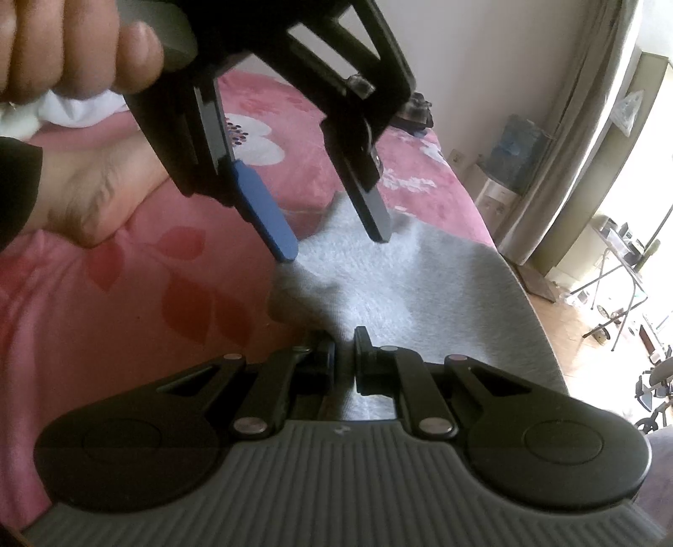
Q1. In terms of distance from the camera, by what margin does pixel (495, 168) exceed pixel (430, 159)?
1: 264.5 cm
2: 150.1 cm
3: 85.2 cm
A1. 3: 85.2 cm

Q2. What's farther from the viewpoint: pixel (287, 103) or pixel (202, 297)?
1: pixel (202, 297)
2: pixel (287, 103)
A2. 2: pixel (287, 103)

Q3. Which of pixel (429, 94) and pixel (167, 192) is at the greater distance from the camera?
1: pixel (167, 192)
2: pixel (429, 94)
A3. 2: pixel (429, 94)

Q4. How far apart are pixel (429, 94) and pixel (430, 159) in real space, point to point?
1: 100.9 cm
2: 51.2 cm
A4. 1: 100.9 cm

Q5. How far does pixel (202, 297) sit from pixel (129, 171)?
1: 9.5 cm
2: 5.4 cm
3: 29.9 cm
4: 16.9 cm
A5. 4: 16.9 cm

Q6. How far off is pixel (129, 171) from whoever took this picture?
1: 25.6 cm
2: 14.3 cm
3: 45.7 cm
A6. 1: 25.6 cm

